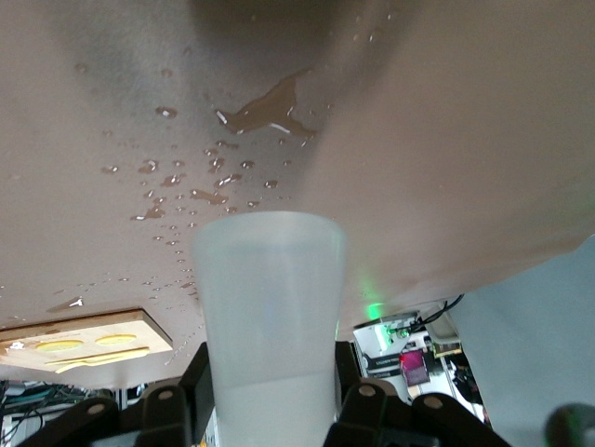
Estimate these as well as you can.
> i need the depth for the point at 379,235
0.429 meters.
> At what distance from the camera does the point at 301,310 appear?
0.137 meters or so.
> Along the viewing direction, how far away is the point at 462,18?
It's roughly 0.168 meters from the lens.
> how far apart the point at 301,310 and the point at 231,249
approx 0.036 meters
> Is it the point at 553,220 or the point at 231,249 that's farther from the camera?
The more distant is the point at 553,220.
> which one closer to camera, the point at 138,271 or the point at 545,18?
Going with the point at 545,18.
